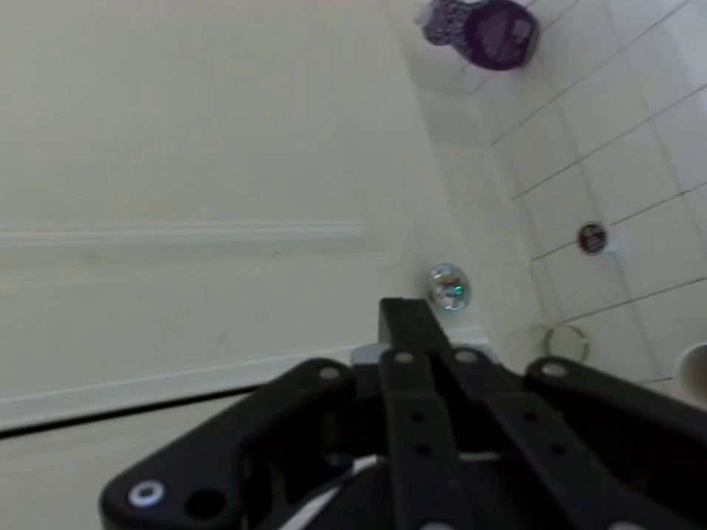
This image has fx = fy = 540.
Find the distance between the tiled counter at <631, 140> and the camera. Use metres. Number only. 0.783
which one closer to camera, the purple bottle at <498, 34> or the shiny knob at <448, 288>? shiny knob
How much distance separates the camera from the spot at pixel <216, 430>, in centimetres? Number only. 9.9
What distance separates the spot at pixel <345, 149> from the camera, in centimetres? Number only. 36.1
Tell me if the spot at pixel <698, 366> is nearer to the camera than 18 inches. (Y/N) N
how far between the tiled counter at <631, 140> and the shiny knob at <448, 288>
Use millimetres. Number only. 572
